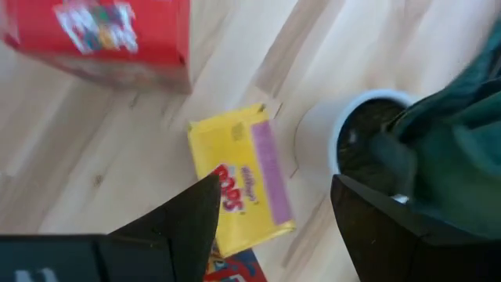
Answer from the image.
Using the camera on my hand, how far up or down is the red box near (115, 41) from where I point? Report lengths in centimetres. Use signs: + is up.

6

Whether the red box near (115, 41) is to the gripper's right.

No.

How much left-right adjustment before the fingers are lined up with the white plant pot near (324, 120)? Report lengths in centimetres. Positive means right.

5

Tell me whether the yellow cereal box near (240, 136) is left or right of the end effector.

left

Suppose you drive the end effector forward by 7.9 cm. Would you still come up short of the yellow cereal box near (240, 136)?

No.

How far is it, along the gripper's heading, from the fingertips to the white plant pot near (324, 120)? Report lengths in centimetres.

11

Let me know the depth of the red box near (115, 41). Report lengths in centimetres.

11

